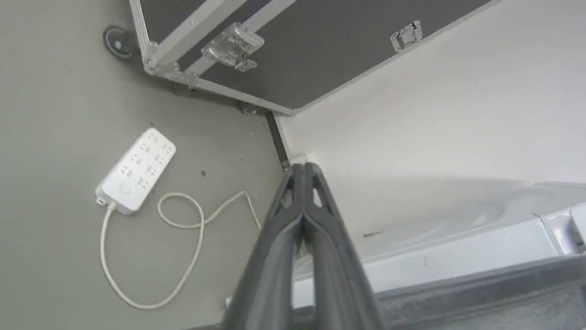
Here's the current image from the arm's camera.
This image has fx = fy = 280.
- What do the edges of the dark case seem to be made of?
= They seem to be made of silvery metal.
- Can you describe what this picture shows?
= A gripper points down toward a grey floor where a white power strip with a cord lies near a dark wheeled case with metal edges, beside a white wall.
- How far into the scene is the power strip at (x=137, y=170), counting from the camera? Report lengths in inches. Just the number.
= 26.6
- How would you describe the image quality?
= Slightly hazy, with washed-out colours
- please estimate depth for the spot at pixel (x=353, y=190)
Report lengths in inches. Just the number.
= 46.5
